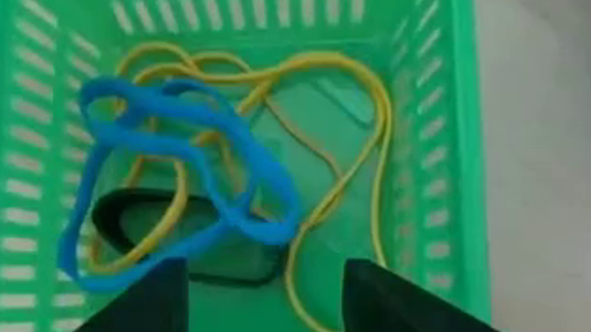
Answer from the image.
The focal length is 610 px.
From where this photo was taken, how far away is the green basket near 219,129 (centimeters)? No need to be exact. Approx. 18 centimetres
Which is at less depth: the surface at 259,174 or the surface at 422,302? The surface at 422,302
Give the depth of the surface at 278,214 relative to the camera. [centimeters] No need to be exact. Approx. 18 centimetres
What's the length of the vector from the green basket near 219,129 to the surface at 278,214 (centimeters)? No need to be exact. Approx. 3 centimetres
What depth would a depth sensor at the camera report for the surface at 533,144 (centimeters)? No need to be exact. Approx. 19 centimetres
